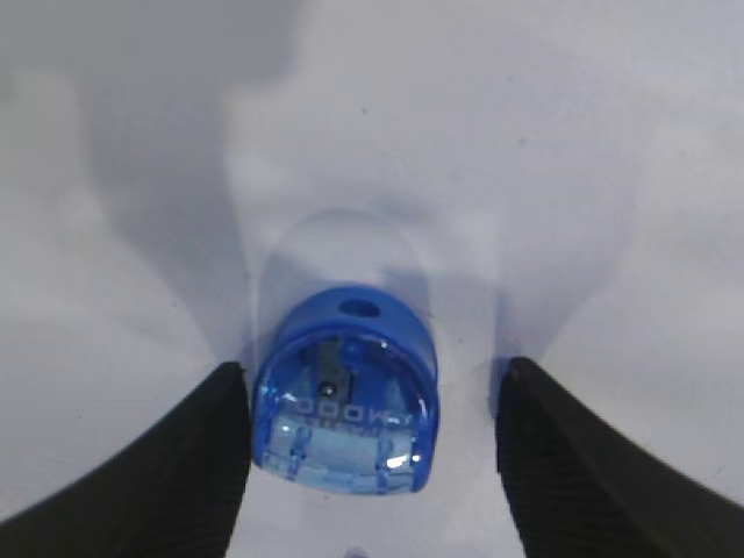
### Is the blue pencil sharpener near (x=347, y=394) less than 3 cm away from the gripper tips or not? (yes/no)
Yes

